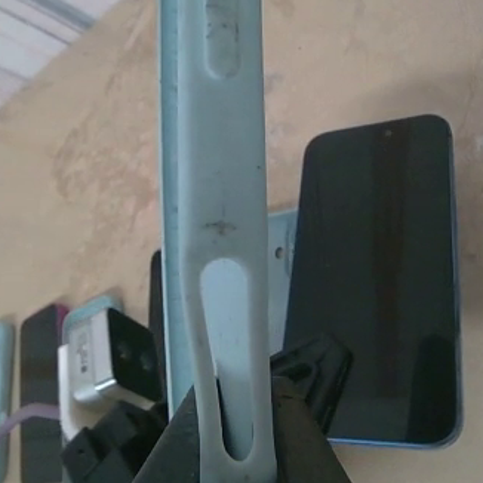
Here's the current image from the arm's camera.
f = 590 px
Would you mind estimating how wide the phone seen at (375, 276) is in mm? 69
The phone seen at (375, 276) is how far from the camera in mm? 242
